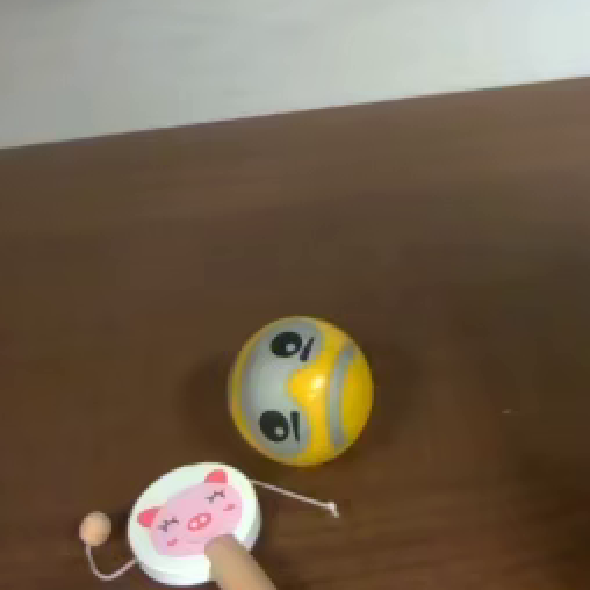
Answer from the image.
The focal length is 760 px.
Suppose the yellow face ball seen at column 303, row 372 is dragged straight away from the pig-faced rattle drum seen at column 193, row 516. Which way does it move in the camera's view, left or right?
Right
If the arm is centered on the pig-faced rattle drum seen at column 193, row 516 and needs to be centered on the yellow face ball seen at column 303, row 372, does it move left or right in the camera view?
Right
